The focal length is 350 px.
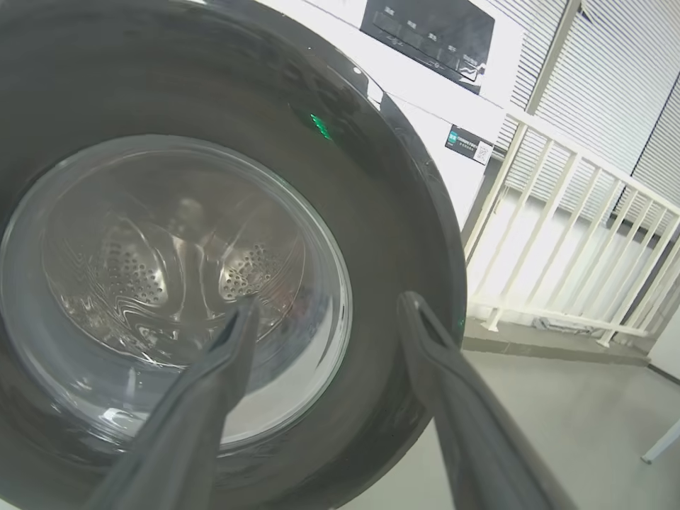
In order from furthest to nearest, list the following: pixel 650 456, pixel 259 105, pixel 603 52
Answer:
pixel 603 52 > pixel 650 456 > pixel 259 105

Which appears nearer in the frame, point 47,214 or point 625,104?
point 47,214

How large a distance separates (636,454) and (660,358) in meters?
1.50

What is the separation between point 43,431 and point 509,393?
1564 mm

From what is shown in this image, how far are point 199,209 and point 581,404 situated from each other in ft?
6.08

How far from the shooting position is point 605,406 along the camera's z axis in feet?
5.21

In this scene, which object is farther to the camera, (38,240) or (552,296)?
(552,296)

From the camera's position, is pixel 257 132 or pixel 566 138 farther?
pixel 566 138

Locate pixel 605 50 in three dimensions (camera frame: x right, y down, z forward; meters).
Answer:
(1.266, -0.977, 1.653)

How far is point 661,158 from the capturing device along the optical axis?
6.692 feet

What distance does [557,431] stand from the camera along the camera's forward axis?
49.40 inches

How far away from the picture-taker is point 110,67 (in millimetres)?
239

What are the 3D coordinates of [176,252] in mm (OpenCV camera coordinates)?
(-177, -2, 368)

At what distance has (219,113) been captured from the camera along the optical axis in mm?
287

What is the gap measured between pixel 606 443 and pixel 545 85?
154.5cm

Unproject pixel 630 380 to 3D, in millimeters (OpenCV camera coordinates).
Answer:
(1781, 768, 2046)

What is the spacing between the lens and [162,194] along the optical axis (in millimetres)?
335

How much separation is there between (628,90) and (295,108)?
225.9 cm

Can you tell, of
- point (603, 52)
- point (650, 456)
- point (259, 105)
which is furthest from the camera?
point (603, 52)

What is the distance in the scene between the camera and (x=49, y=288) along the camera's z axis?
0.32 meters

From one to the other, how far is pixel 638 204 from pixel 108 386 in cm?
261.5

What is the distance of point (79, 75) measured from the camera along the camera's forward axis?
0.775ft

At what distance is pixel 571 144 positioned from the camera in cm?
159.8
